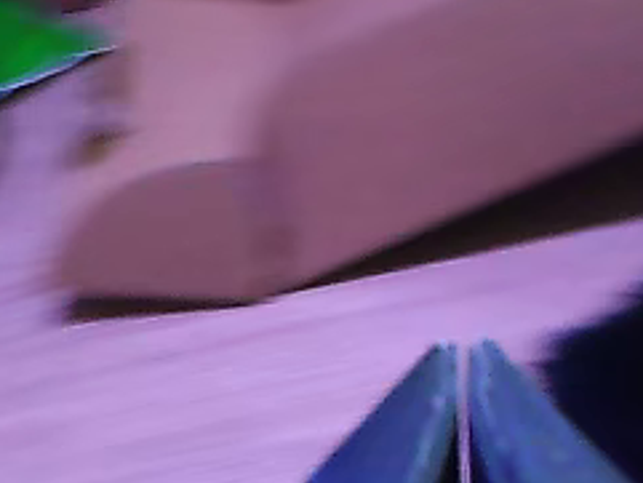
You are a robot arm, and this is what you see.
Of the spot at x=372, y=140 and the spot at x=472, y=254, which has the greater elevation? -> spot at x=372, y=140
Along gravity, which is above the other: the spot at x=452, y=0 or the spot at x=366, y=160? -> spot at x=452, y=0
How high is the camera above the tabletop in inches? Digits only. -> 8.8
